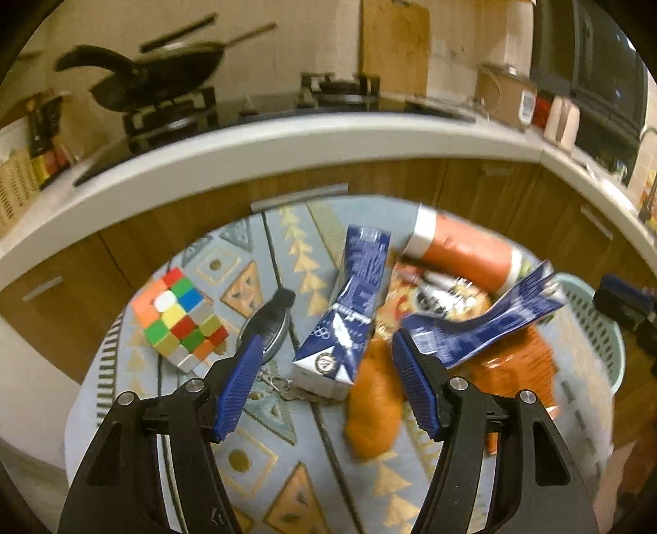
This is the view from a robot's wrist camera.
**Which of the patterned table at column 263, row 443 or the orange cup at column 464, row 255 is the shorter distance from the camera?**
The patterned table, I think.

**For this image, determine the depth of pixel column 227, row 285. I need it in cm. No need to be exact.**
The camera is 25cm from pixel column 227, row 285.

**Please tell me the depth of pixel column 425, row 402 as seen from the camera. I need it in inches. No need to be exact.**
Around 3in.

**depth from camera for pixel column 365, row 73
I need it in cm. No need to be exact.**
69cm.

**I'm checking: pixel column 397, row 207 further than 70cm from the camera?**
No

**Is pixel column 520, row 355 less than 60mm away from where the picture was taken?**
No

